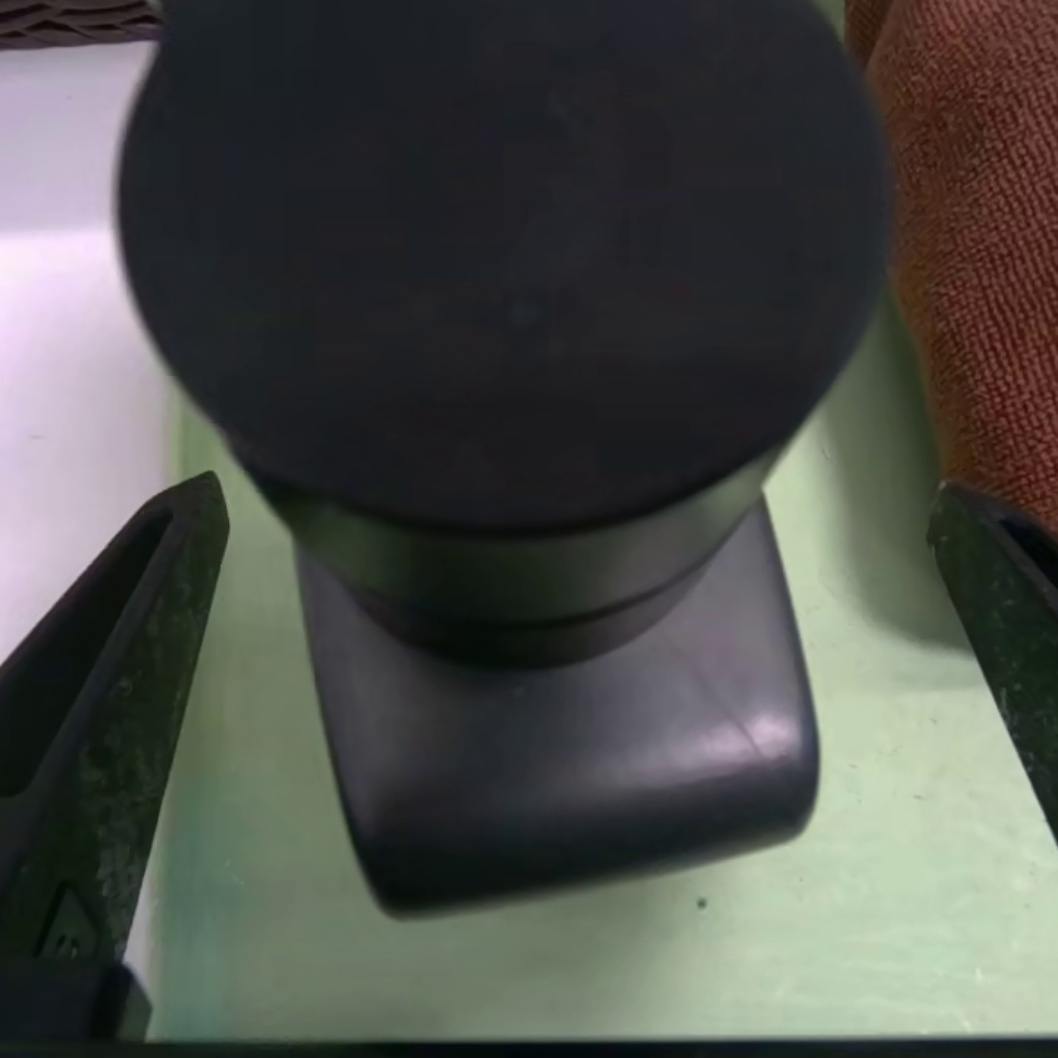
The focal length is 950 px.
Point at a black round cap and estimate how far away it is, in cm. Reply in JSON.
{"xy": [506, 215], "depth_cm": 3.7}
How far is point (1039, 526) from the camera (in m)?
0.107
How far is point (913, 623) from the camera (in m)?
0.170
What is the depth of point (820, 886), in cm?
15.7
